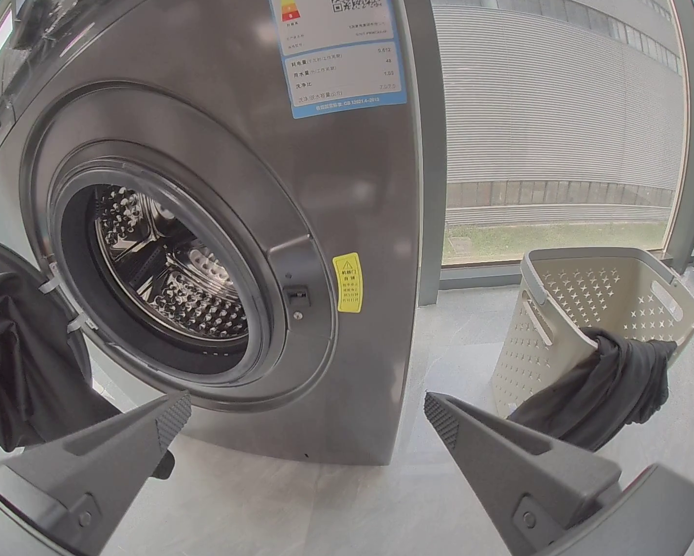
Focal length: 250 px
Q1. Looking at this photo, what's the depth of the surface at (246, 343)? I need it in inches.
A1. It's 13.6 in away.

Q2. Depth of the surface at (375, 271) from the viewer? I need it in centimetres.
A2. Roughly 18.8 cm.

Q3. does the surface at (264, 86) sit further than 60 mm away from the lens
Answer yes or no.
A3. Yes

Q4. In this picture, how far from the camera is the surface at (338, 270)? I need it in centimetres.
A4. About 18.9 cm.

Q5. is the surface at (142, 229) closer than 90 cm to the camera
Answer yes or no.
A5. Yes

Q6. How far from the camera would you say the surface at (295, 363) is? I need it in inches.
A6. That's 10.6 in.

